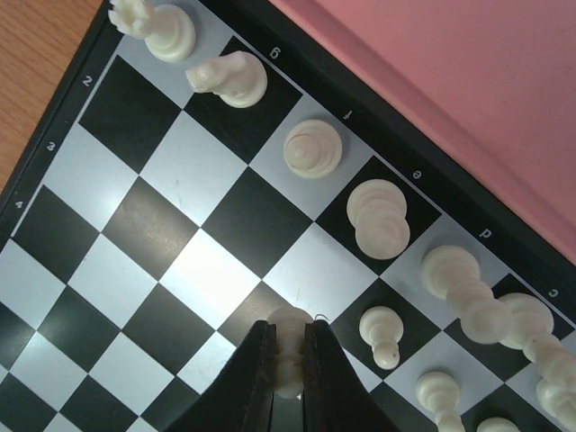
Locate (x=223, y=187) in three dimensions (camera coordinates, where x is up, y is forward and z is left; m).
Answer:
(0.010, 0.132, 0.024)

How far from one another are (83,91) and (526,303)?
177 mm

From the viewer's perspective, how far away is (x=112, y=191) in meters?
0.14

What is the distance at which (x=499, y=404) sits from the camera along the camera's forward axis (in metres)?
0.13

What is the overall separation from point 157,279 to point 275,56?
9.9 cm

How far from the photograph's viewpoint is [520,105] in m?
0.12

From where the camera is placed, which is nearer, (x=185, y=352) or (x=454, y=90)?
(x=454, y=90)

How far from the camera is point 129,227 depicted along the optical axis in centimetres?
14.3

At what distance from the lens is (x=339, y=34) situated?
0.12 meters

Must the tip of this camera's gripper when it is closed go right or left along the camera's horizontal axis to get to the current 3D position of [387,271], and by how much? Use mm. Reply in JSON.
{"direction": "right", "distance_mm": 35}

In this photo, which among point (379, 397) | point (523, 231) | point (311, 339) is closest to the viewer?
point (311, 339)

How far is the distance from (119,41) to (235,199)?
0.07 meters

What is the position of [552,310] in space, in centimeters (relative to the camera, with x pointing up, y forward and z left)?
(-3.3, 12.3, -9.3)

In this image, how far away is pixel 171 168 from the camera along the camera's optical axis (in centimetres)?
13.4

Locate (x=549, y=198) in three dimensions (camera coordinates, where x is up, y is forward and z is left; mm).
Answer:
(6, 127, -95)

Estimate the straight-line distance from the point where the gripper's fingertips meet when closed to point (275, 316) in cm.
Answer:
0.9

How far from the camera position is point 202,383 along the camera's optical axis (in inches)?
6.09

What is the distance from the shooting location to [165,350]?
0.505ft

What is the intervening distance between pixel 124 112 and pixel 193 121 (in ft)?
0.09

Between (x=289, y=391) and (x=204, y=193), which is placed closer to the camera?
(x=289, y=391)

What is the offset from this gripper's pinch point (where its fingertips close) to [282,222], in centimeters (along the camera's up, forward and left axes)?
(3.1, 3.6, 0.3)

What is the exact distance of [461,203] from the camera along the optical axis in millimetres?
120

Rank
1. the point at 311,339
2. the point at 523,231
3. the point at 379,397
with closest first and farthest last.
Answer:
the point at 311,339, the point at 523,231, the point at 379,397

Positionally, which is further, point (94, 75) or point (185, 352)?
point (185, 352)

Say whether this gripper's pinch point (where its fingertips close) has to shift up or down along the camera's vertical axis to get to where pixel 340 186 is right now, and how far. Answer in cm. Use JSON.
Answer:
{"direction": "up", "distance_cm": 4.4}
